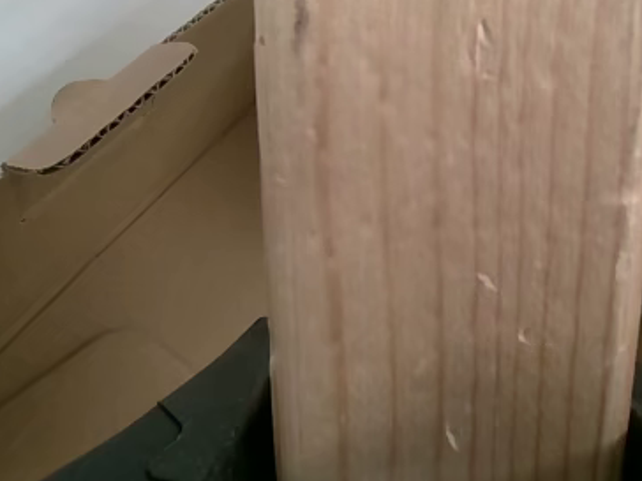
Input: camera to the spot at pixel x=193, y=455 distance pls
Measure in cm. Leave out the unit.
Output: 6.4
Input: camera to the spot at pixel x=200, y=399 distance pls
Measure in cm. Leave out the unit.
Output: 7.7
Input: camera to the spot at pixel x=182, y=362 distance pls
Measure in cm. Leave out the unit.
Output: 27.9
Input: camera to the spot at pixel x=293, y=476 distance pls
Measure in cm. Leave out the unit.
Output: 7.0
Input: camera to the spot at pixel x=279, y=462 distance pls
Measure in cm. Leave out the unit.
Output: 7.2
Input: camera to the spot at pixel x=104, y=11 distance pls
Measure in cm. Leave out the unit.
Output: 34.8
